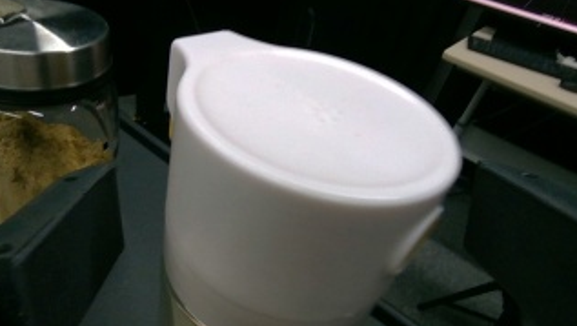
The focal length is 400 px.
The additional distance from the camera to the surface at (392, 8), beyond the surface at (459, 51), is 0.57 m.
In this image, the depth of the surface at (452, 53) is roughly 1.55 m.
The distance from the camera to the surface at (525, 24) is 1.84 m.
The surface at (428, 292) sits 1.55 m from the camera.
Measured from the camera, the surface at (512, 146) is 1.93 m away.
The z-distance from the camera to the surface at (539, 68) is 1.57 m.
In the real scene, the surface at (392, 8) and the surface at (459, 51) are separated by 0.70 m, point to point.
